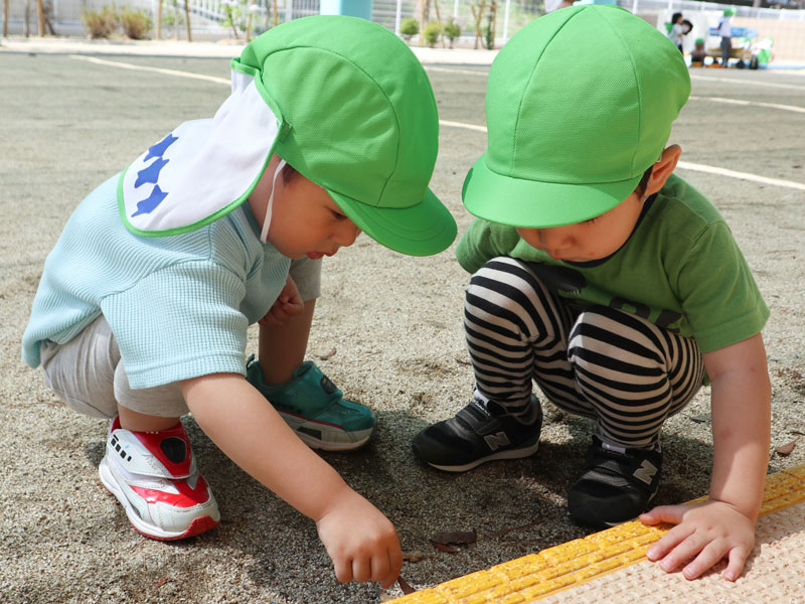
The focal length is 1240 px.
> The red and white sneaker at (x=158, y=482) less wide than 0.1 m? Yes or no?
yes
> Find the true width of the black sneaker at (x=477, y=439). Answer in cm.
Just about 6.1 cm.
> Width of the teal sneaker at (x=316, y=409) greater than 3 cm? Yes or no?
yes
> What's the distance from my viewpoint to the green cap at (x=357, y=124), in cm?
The camera is 93.5 cm from the green cap at (x=357, y=124).
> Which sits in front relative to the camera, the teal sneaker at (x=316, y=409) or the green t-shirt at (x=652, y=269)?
That would be the green t-shirt.
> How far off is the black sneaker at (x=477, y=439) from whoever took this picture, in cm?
Approximately 115.3 cm.
